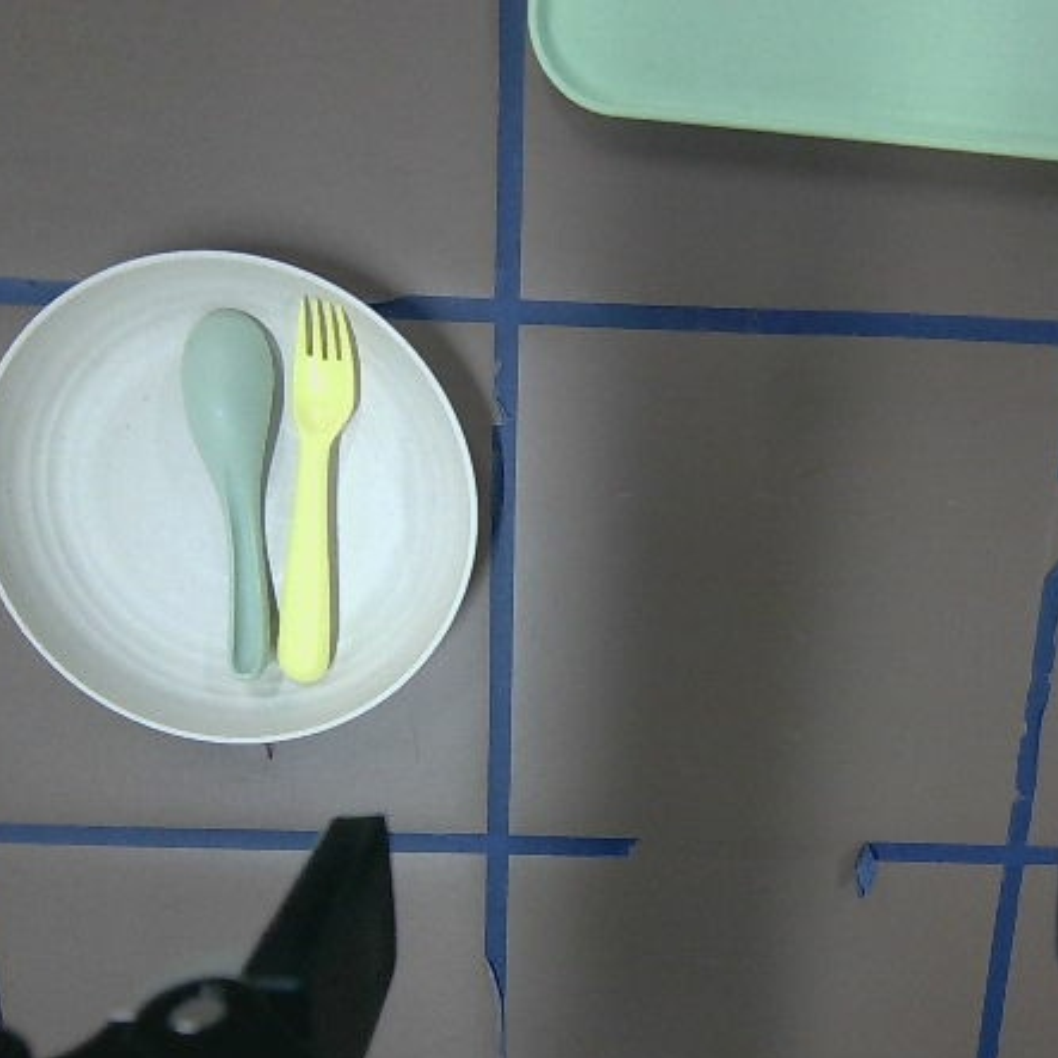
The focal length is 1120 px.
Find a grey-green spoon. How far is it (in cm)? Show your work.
Pixel: (237, 478)
Opposite edges: (231, 309), (231, 669)
Span in the image = 669 - 309 = 360 px
Real span ~ 14.7 cm
Distance from the camera = focal length * real span / span in the image = 1120 * 14.7 / 360 = 45.7 cm
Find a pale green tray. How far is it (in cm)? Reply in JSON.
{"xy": [958, 72], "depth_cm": 42.5}
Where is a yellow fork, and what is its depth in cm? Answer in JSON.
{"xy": [309, 529], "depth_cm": 45.5}
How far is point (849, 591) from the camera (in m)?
0.481
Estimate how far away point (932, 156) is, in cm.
43.5
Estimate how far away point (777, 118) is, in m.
0.428
